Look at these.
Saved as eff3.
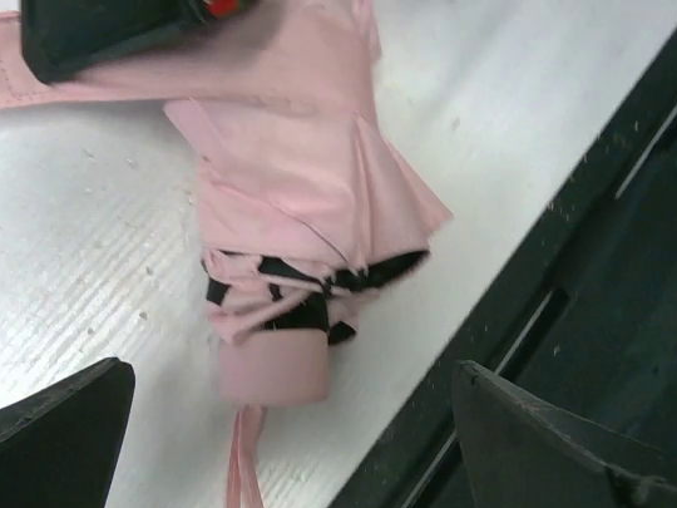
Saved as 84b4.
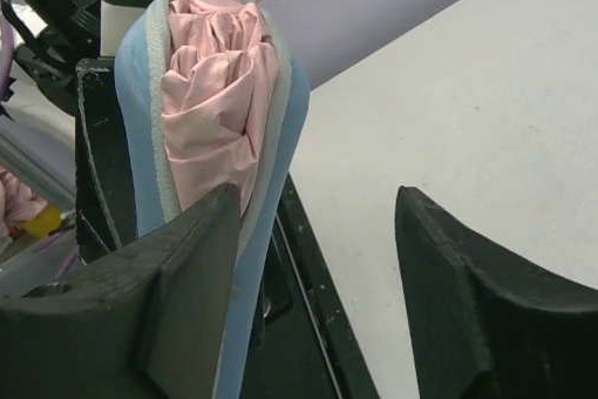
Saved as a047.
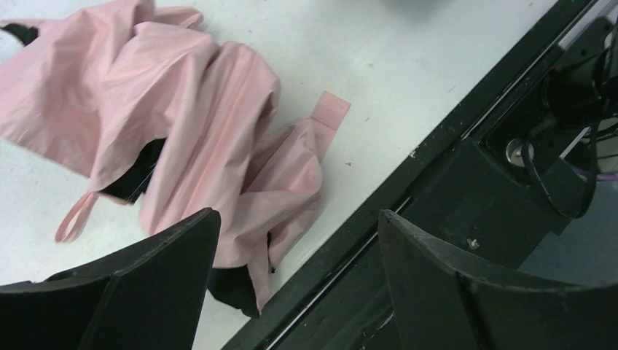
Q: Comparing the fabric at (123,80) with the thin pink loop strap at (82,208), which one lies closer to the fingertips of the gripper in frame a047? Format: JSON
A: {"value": "fabric"}
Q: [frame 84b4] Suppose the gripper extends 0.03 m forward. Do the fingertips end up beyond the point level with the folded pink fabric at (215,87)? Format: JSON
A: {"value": true}
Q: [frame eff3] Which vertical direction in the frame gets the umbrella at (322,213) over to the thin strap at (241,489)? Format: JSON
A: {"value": "down"}
